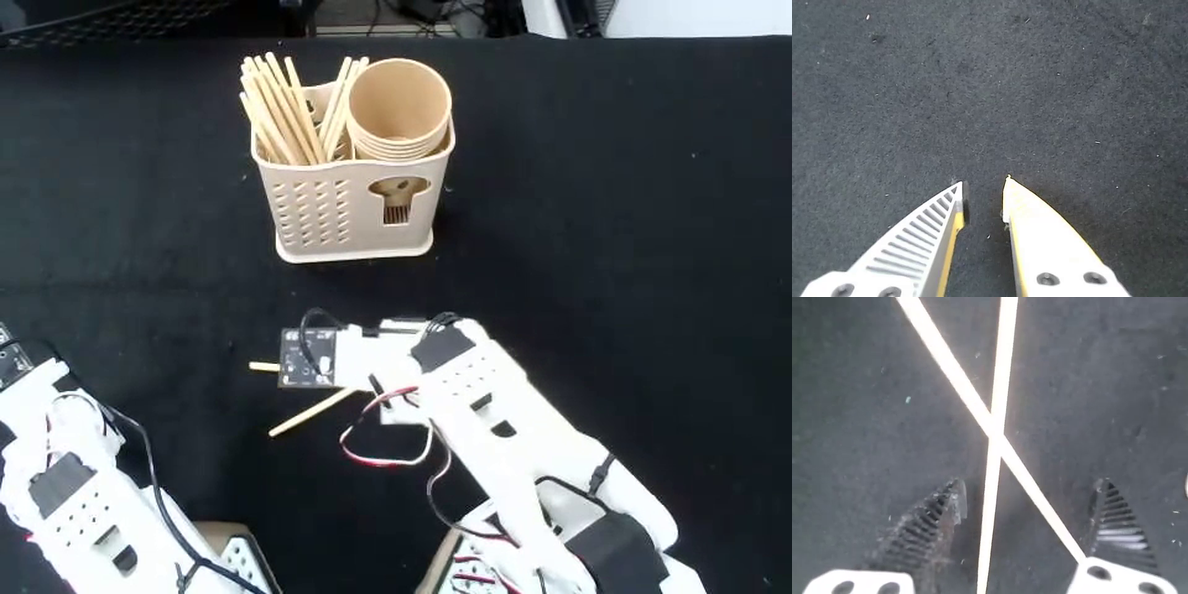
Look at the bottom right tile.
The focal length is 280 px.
At what distance from the camera does the crossed chopsticks at [995, 429] appear? Answer in a sentence. -> Measured from the camera, the crossed chopsticks at [995, 429] are 0.138 m away.
What's the depth to point [841, 372]? Answer in a sentence. -> From the look of it, point [841, 372] is 0.114 m from the camera.
Tell me the distance between the crossed chopsticks at [995, 429] and point [952, 391]. Answer in a sentence. -> The distance separating the crossed chopsticks at [995, 429] and point [952, 391] is roughly 0.028 m.
Please report the distance between the lens and point [1049, 446]. Answer in a sentence. -> The range from the camera to point [1049, 446] is 0.147 m.
What distance is point [941, 477] from the camera at? Answer in a sentence. -> Seen from the camera, point [941, 477] lies at a depth of 0.141 m.
i need the depth for point [914, 437]
Answer in a sentence. -> Looking through the camera, point [914, 437] is about 0.130 m away.
Is point [838, 537] less than 0.06 m away from where the picture was taken? -> No.
